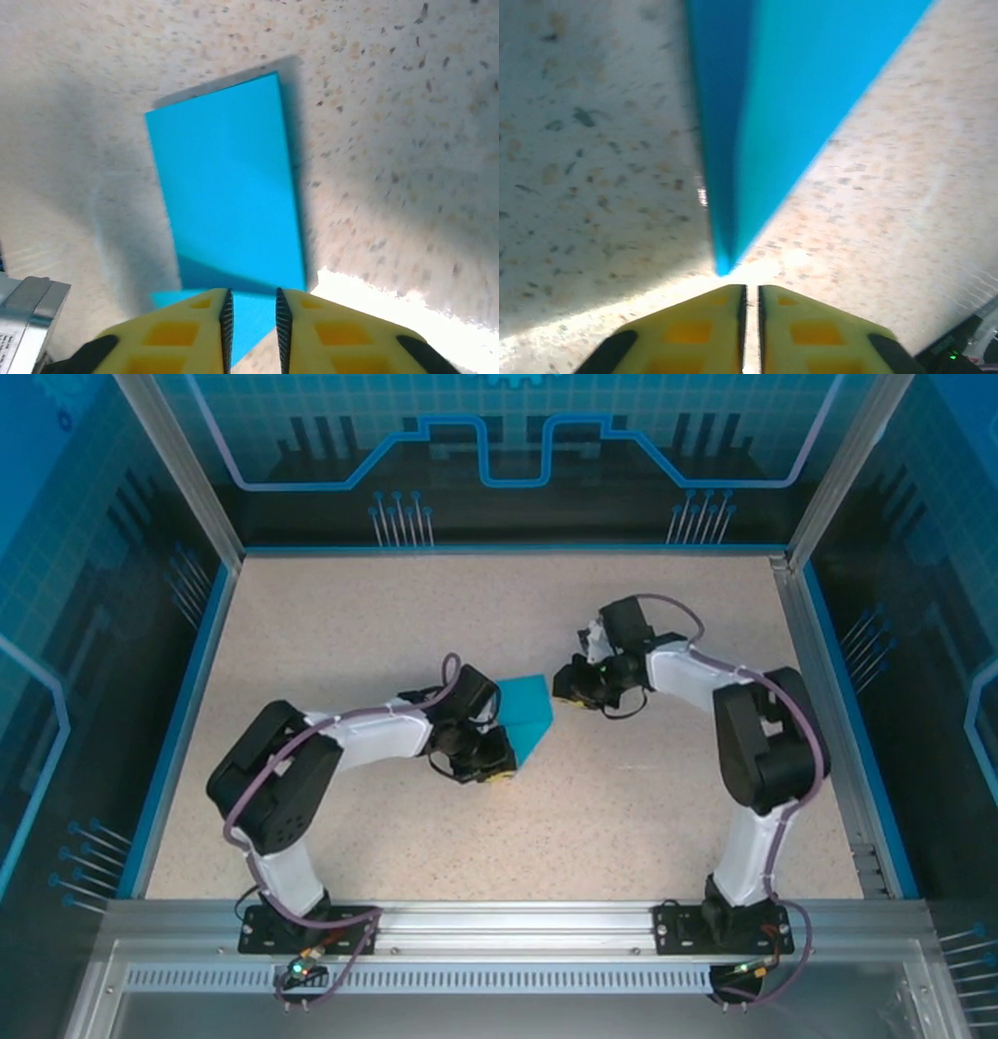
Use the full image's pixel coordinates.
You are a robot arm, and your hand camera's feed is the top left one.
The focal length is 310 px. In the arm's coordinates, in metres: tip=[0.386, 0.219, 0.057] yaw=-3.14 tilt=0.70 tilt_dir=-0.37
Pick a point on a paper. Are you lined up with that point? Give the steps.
Paper: pixel (227, 202)
Going straight down, the gripper lands at: (325, 250)
Error right in the image ~ -0.050 m
Error up in the image ~ 0.015 m
Image right, in the arm's axes = (cos(yaw), sin(yaw)) = (cos(-3.14), sin(-3.14)) = (-1.000, -0.002)
Image up, in the arm's axes = (-sin(yaw), cos(yaw)) = (0.002, -1.000)
Move = error right * image right + error up * image up = -0.050 * (-1.000, -0.002) + 0.015 * (0.002, -1.000) = (0.050, -0.015) m
Goal = tip + move = (0.386, 0.219) + (0.050, -0.015) = (0.436, 0.204) m
Length of the move = sqrt(0.050**2 + (-0.015)**2) = 0.052 m
Lined up (within 0.02 m)? 0.052 >= 0.02, so no
